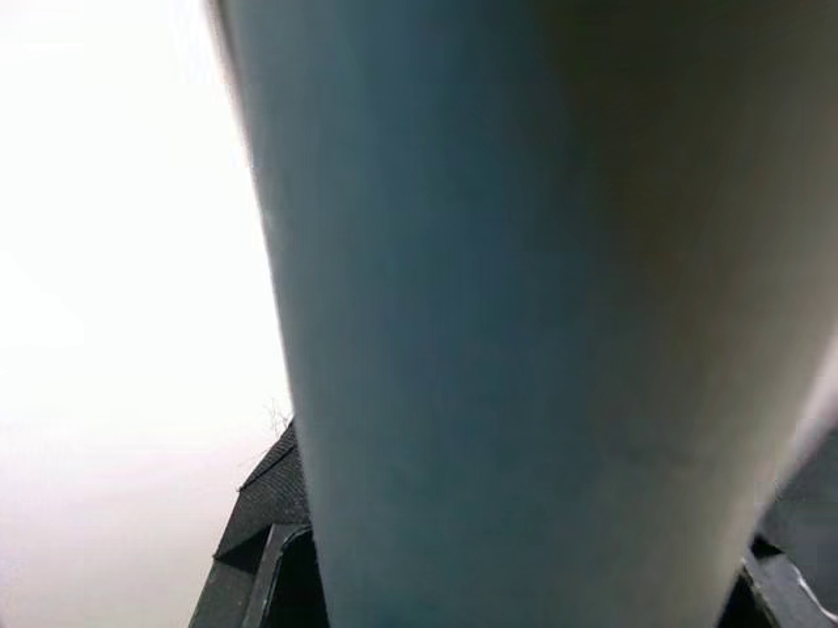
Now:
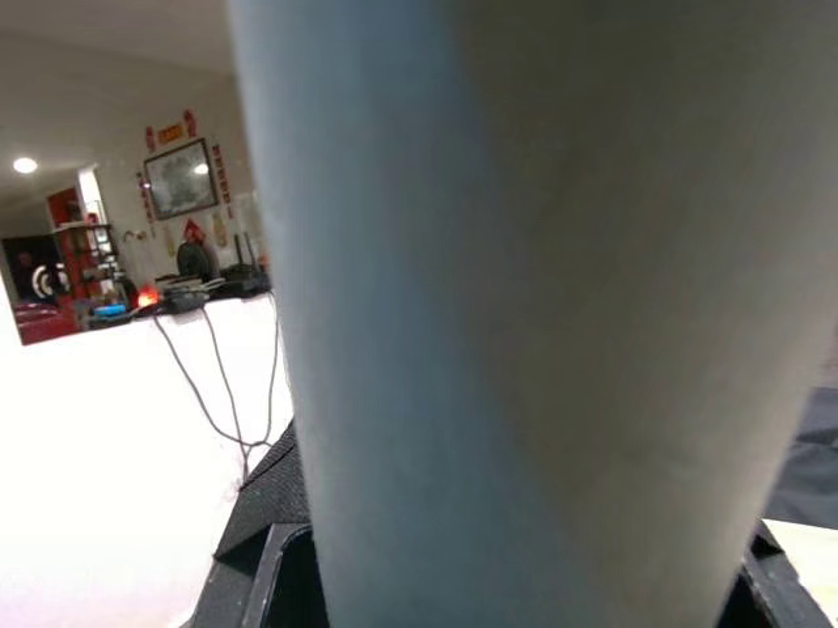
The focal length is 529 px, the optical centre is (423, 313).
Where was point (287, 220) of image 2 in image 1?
moved
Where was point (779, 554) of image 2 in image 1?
on the gripper
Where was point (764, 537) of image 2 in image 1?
on the gripper
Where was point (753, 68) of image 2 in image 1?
out of view
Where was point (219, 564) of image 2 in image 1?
on the gripper
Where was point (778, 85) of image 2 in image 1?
out of view
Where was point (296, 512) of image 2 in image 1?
on the gripper
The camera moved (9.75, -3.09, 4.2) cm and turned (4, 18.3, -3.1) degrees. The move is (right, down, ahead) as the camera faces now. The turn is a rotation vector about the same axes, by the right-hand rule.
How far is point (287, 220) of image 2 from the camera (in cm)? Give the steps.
Same point in image 1: it moved, so can't triangulate
Estimated depth ≈ 5.2 cm
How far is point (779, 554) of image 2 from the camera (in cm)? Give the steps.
Same point in image 1: it moves with the camera, so can't triangulate
Estimated depth ≈ 6.7 cm
